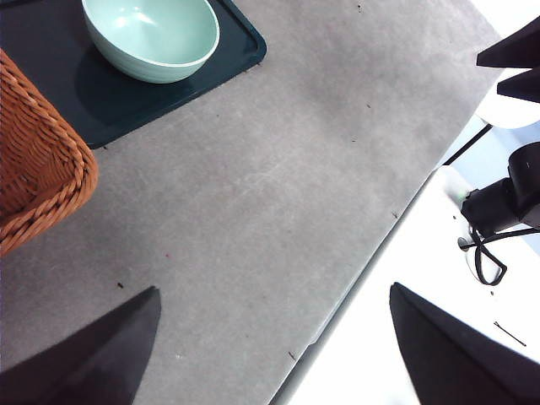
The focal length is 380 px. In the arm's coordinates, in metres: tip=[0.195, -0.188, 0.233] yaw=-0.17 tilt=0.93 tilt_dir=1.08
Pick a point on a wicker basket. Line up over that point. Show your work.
Wicker basket: pixel (47, 164)
Spot straight below the gripper: (170, 366)
Offset right in the image ≈ -0.111 m
Offset up in the image ≈ 0.124 m
Image right, in the arm's axes = (cos(yaw), sin(yaw)) = (cos(-0.17), sin(-0.17)) = (0.986, -0.169)
Image up, in the arm's axes = (-sin(yaw), cos(yaw)) = (0.169, 0.986)
Move = offset right × image right + offset up × image up = -0.111 × (0.986, -0.169) + 0.124 × (0.169, 0.986) = (-0.088, 0.141) m
New position = tip + move = (0.195, -0.188) + (-0.088, 0.141) = (0.107, -0.047) m
Distance to move = √((-0.088)² + 0.141²) = 0.166 m
Lined up before moving (within 0.02 m)? 0.166 ≥ 0.02, so no
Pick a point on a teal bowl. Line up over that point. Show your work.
Teal bowl: pixel (158, 41)
Spot straight below the gripper: (170, 366)
Offset right in the image ≈ -0.056 m
Offset up in the image ≈ 0.313 m
Image right, in the arm's axes = (cos(yaw), sin(yaw)) = (cos(-0.17), sin(-0.17)) = (0.986, -0.169)
Image up, in the arm's axes = (-sin(yaw), cos(yaw)) = (0.169, 0.986)
Move = offset right × image right + offset up × image up = -0.056 × (0.986, -0.169) + 0.313 × (0.169, 0.986) = (-0.002, 0.318) m
New position = tip + move = (0.195, -0.188) + (-0.002, 0.318) = (0.193, 0.130) m
Distance to move = √((-0.002)² + 0.318²) = 0.318 m
Lined up before moving (within 0.02 m)? 0.318 ≥ 0.02, so no
